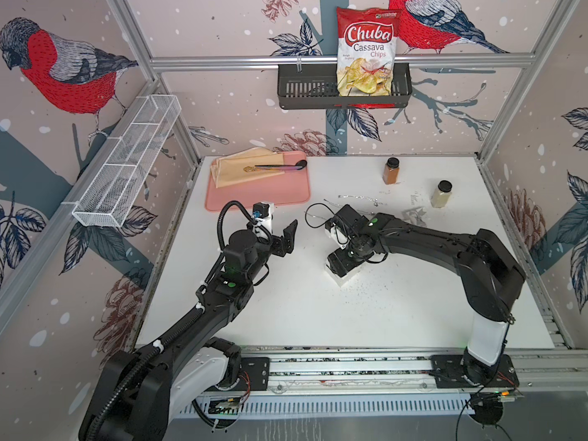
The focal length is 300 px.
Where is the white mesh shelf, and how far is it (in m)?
(126, 157), 0.801 m
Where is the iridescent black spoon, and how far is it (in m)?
(302, 164), 1.189 m
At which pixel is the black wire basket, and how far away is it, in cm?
(301, 86), 95.5 cm
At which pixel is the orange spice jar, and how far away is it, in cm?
(391, 173), 110.4 cm
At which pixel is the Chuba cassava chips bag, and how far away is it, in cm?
(367, 37), 84.5 cm
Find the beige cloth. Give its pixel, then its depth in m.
(228, 170), 1.185 m
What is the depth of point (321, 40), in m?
0.93
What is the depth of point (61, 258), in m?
0.66
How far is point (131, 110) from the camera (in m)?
0.86
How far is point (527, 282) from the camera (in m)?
0.91
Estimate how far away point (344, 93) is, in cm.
89.8
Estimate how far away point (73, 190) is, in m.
0.66
